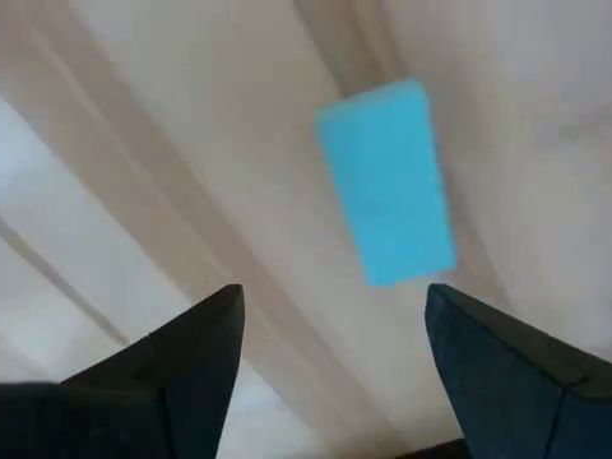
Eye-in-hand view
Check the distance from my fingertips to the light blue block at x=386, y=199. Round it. 0.03 metres
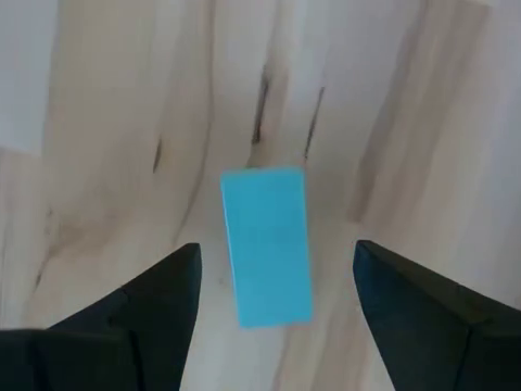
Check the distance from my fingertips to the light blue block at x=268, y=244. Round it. 0.03 metres
